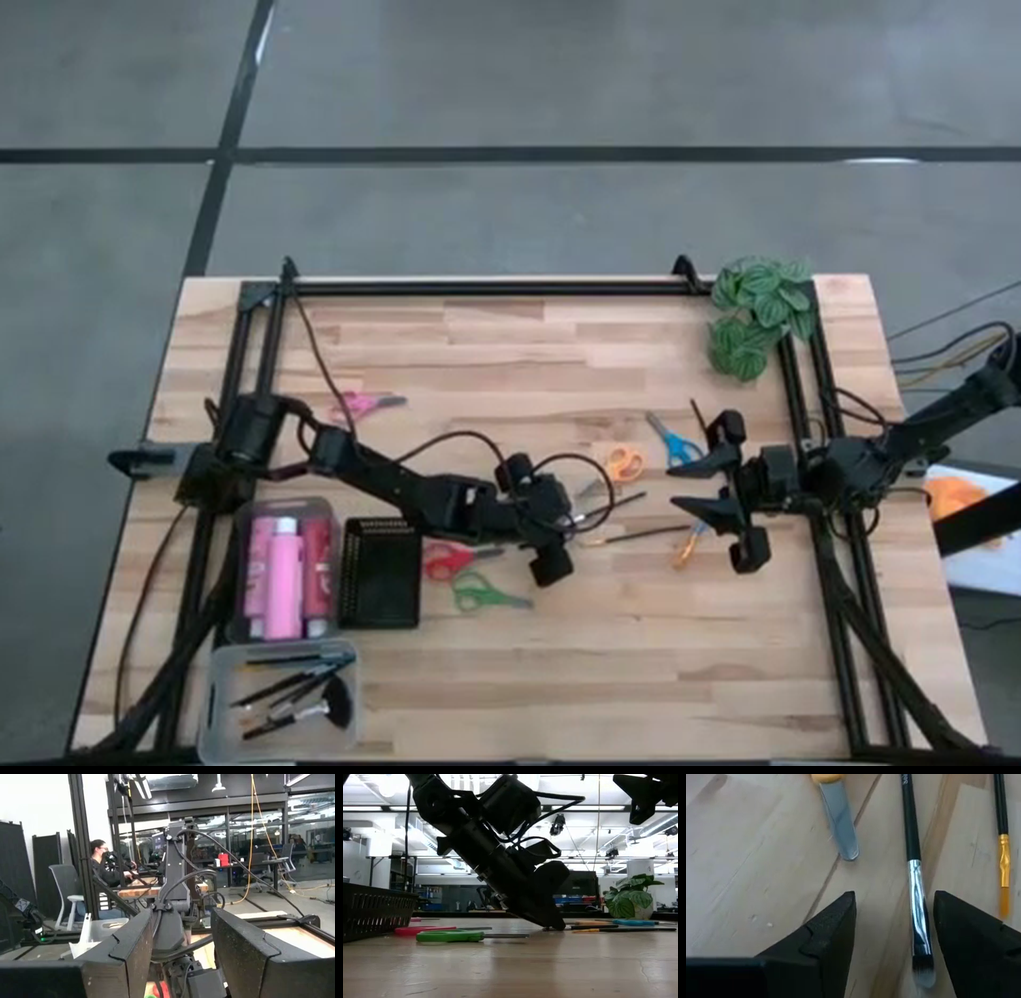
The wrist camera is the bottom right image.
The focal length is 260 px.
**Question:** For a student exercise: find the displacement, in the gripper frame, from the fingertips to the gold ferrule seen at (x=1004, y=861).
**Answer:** right by 5.3 centimetres, up by 1.2 centimetres and forward by 1.7 centimetres

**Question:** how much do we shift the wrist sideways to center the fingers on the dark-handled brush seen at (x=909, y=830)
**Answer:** right by 0.8 centimetres

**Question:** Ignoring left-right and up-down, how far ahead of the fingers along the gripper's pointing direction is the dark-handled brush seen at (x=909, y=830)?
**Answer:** 2.7 centimetres

